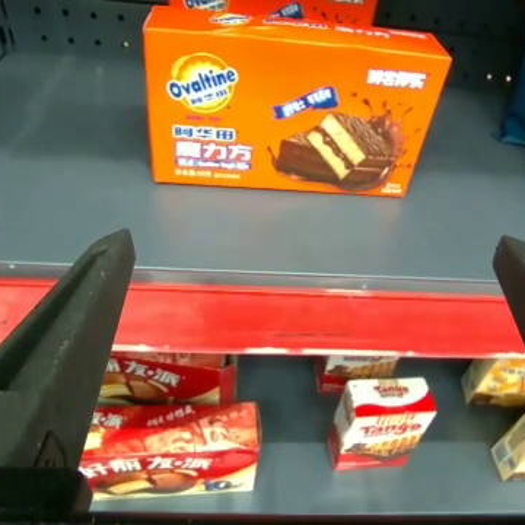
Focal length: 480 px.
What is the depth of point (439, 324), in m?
0.29
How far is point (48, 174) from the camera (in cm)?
32.4
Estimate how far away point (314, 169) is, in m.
0.32
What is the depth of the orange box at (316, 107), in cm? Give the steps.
Physical size ≈ 17.4 cm
Opposite edges: (147, 93), (430, 118)
Size in pixels = √((430 - 147)² + (118 - 93)²) = 284 px
Depth = focal length × physical size / size in pixels = 480 × 17.4 / 284 = 29.4 cm
